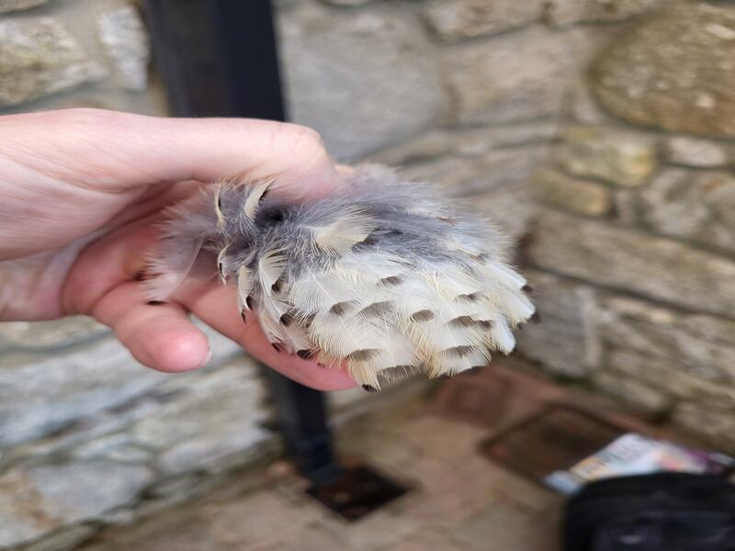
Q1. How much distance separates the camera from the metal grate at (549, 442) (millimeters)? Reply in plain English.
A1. The metal grate at (549, 442) appears at a camera distance of 1889mm.

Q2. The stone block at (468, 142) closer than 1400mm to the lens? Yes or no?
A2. No

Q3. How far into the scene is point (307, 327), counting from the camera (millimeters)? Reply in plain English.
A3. Point (307, 327) lies at roughly 1088mm from the camera.

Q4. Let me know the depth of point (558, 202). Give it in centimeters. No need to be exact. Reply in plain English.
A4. Measured from the camera, point (558, 202) is 195cm away.

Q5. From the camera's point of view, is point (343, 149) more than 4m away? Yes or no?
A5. No

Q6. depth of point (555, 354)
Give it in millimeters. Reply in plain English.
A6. The z-distance from the camera to point (555, 354) is 2031mm.

